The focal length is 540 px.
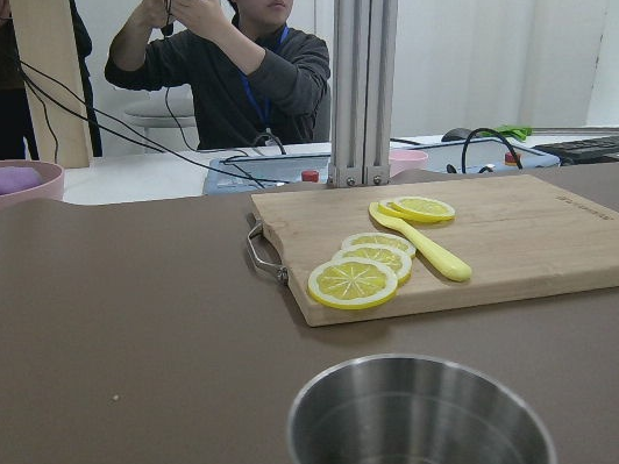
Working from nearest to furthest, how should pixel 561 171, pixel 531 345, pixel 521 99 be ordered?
pixel 531 345, pixel 561 171, pixel 521 99

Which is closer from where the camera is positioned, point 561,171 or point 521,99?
point 561,171

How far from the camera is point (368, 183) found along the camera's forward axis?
2.034ft

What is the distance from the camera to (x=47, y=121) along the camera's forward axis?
3.501 ft

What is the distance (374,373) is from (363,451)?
0.057 feet

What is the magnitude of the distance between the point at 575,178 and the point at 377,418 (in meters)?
0.656

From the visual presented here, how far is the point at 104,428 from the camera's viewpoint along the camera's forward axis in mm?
263

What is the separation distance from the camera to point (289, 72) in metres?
1.186

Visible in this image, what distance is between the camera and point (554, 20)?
2312 mm

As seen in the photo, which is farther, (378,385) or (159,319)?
(159,319)

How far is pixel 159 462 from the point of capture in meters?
0.243

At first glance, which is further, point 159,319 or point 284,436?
point 159,319

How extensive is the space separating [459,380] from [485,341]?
239mm

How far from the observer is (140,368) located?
1.011ft

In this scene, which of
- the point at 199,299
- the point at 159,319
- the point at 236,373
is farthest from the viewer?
the point at 199,299

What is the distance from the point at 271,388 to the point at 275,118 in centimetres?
119.0

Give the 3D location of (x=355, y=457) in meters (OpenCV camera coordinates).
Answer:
(0.010, 0.049, 0.117)

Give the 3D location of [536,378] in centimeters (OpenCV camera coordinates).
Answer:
(12.7, 8.2, 29.9)

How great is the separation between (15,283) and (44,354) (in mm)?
112

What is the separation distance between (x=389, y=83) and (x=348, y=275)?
0.979 feet

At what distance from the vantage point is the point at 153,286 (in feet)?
1.319

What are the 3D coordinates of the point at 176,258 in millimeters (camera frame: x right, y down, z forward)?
(-110, 22, 449)

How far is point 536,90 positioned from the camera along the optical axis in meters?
2.442
